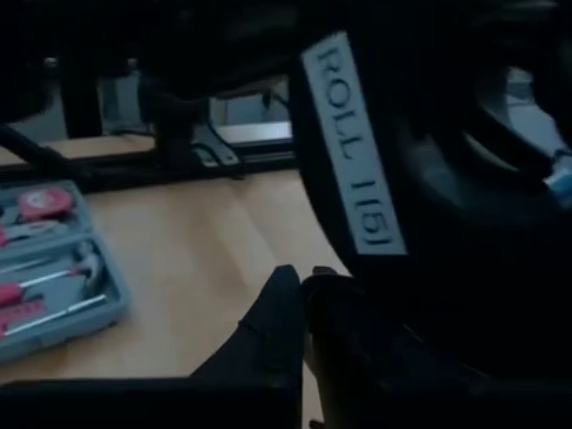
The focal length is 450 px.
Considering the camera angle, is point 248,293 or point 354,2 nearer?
point 354,2

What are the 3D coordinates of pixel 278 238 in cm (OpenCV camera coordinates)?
(-1.0, 2.9, 54.1)

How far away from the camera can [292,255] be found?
1.695 feet

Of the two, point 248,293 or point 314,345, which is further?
point 248,293

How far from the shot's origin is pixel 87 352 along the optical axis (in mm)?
371

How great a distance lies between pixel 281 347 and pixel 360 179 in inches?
1.30

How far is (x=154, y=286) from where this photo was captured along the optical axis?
1.473ft

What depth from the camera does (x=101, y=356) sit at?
369 millimetres

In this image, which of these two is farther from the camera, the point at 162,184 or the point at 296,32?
the point at 162,184

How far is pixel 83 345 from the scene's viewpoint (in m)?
0.376

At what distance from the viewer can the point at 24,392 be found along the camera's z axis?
3.4 centimetres

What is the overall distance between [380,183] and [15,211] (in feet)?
1.764

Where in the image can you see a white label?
[349,145]

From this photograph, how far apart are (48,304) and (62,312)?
2.1 centimetres

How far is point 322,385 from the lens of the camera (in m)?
0.090

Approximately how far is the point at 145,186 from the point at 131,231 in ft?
0.369

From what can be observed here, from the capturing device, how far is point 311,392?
36.3cm

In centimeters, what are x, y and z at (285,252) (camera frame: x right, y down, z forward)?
(-0.2, 4.4, 52.1)
